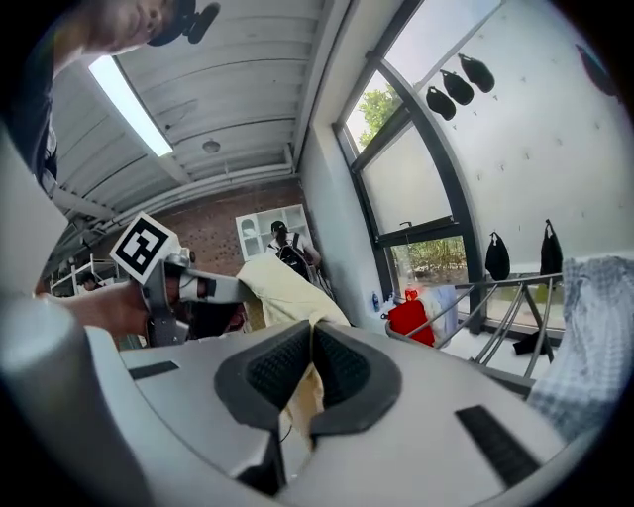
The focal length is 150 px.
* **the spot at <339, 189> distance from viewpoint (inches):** 58.4
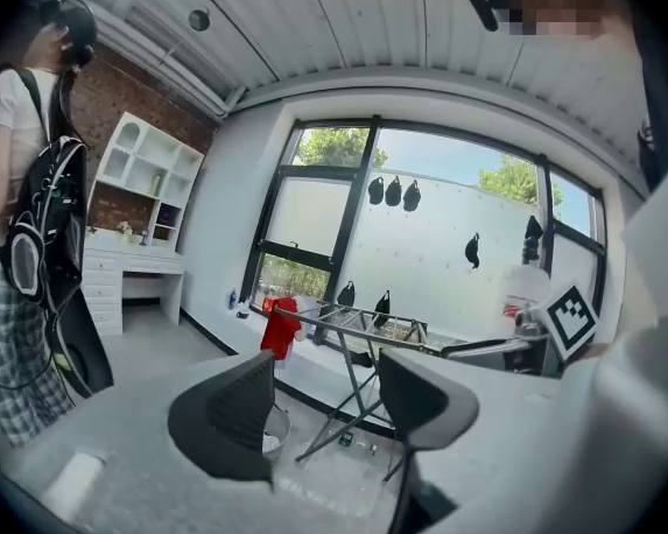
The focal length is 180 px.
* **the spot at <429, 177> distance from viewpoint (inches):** 51.7
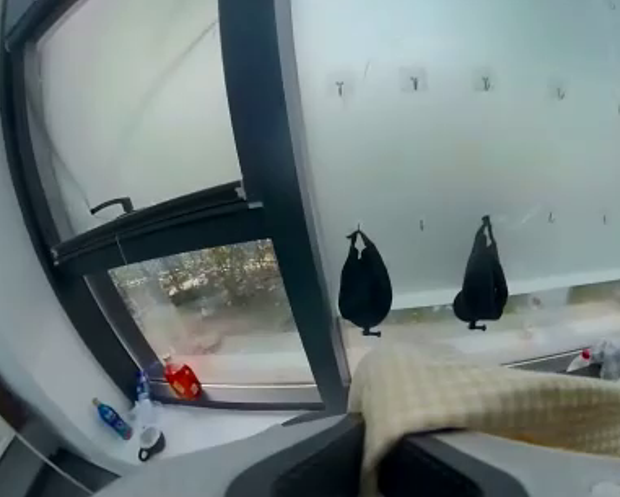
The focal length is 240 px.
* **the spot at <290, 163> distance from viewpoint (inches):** 18.5
